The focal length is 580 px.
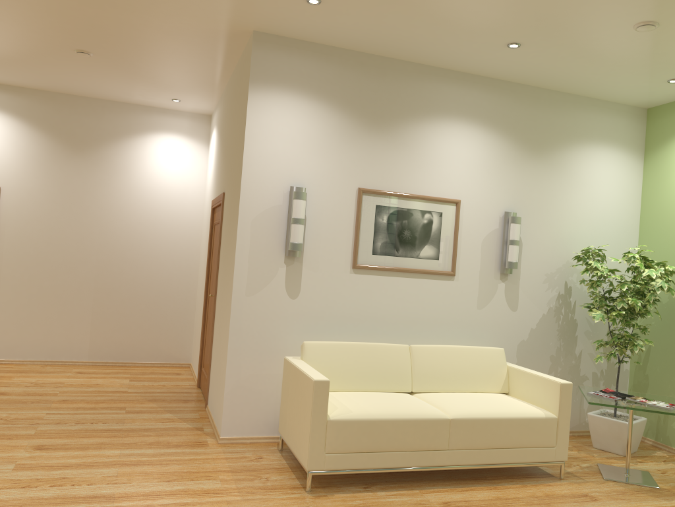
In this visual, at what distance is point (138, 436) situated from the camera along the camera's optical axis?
471cm

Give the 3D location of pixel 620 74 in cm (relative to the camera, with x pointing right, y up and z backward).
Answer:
(248, 156, -513)

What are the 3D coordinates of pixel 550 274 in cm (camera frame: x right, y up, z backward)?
(206, -21, -568)

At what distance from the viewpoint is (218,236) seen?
19.5 ft

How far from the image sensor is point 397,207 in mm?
5164

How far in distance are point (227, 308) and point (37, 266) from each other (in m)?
3.55

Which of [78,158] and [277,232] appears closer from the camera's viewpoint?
[277,232]

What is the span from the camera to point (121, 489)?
3.66 meters

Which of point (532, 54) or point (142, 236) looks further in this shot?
point (142, 236)

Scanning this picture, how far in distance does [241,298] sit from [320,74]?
78.3 inches

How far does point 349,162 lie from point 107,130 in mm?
3913

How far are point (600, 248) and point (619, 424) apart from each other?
5.62 ft

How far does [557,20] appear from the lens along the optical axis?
13.6 feet

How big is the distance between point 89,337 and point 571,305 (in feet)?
18.6

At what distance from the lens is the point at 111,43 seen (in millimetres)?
5338

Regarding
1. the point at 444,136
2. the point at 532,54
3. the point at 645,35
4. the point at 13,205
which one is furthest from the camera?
the point at 13,205

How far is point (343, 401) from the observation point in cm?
425

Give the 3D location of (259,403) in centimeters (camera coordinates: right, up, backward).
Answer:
(-64, -123, -480)

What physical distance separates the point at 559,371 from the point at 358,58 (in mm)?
3532

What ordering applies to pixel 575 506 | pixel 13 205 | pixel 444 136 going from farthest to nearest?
pixel 13 205 > pixel 444 136 > pixel 575 506

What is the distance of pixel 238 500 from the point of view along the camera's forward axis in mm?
3635

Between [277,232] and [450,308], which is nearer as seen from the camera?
[277,232]

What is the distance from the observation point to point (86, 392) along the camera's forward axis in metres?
5.99
